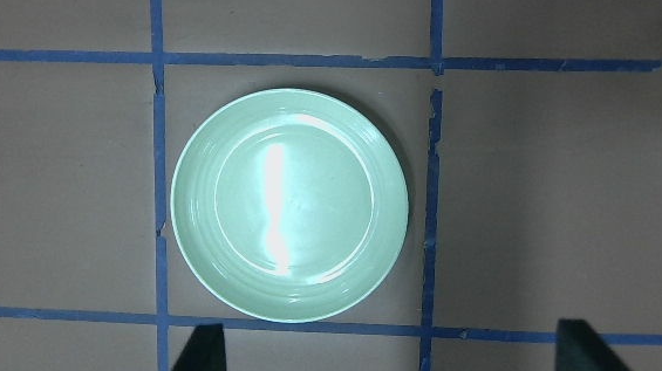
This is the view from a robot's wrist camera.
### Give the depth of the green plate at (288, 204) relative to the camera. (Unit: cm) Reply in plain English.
The camera is separated from the green plate at (288, 204) by 48.3 centimetres.

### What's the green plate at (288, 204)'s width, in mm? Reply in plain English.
The green plate at (288, 204) has a width of 207 millimetres.

